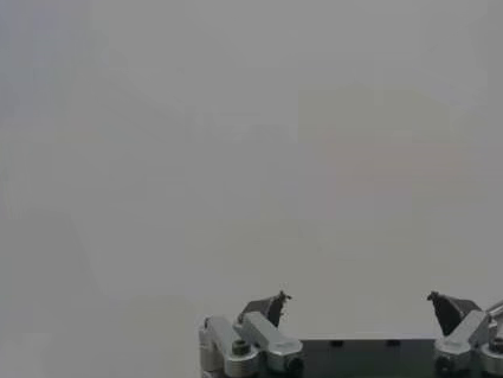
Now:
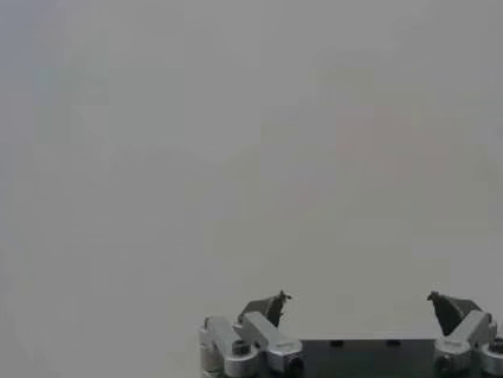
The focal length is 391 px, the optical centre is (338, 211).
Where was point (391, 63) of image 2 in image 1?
[377, 129]
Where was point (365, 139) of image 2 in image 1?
[329, 181]
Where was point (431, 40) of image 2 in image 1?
[416, 126]
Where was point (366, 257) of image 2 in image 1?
[289, 279]
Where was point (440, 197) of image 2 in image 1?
[370, 255]
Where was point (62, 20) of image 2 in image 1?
out of view
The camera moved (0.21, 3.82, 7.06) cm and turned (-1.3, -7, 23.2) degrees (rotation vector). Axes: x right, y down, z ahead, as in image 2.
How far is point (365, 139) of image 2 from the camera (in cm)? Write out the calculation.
In image 1: (329, 181)
Lens distortion: small
With the camera's turn undone = (329, 181) rotated by (1.3, 7, -23.2) degrees = (363, 169)
Parallax in y = 169 - 139 = 30 px
Pixels from centre = 169 - 211 = -42 px
Depth = (focal length * move down - pixels from centre * move ahead) / parallax = (391 * 3.82 - (-42) * 7.06) / 30 = (1493.62 - (-296.52)) / 30 = 1790.14 / 30 = 59.7 cm
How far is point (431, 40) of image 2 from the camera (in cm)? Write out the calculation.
In image 1: (416, 126)
Lens distortion: small
With the camera's turn undone = (416, 126) rotated by (1.3, 7, -23.2) degrees = (423, 80)
Parallax in y = 80 - 40 = 40 px
Pixels from centre = 80 - 211 = -131 px
Depth = (focal length * move down - pixels from centre * move ahead) / parallax = (391 * 3.82 - (-131) * 7.06) / 40 = (1493.62 - (-924.86)) / 40 = 2418.48 / 40 = 60.5 cm
